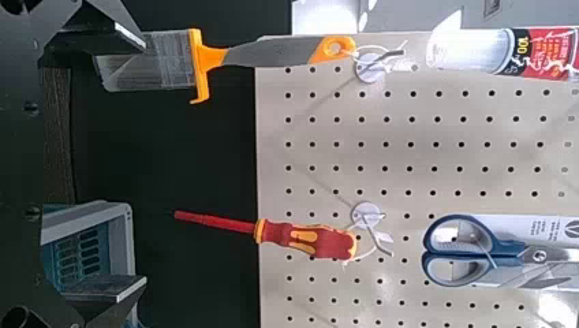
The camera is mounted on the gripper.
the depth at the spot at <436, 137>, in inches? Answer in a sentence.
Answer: The spot at <436, 137> appears at a camera distance of 13.5 inches.
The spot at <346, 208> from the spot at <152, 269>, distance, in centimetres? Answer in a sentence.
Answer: The segment joining the spot at <346, 208> and the spot at <152, 269> has a length of 28.5 centimetres.
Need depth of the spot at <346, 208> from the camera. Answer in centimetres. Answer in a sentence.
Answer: The estimated depth of the spot at <346, 208> from the camera is 36.3 centimetres.
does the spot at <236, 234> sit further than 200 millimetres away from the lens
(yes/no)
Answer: yes
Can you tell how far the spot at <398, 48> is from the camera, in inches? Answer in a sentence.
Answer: The range from the camera to the spot at <398, 48> is 13.0 inches.
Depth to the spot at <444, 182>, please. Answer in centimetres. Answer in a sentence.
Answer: In camera coordinates, the spot at <444, 182> has a depth of 34.9 centimetres.
